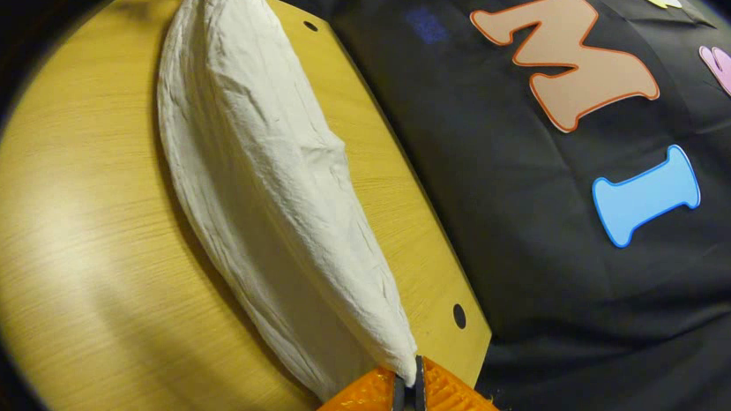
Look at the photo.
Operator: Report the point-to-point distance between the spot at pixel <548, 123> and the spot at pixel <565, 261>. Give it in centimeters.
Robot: 34.2
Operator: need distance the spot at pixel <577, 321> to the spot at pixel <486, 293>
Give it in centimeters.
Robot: 26.6
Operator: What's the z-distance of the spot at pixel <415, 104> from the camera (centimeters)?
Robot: 61.0
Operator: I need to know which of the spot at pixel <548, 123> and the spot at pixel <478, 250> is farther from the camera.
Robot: spot at pixel <478, 250>
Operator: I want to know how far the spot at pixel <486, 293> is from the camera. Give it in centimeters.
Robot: 61.9
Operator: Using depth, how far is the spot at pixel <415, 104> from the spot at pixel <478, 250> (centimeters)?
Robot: 41.1
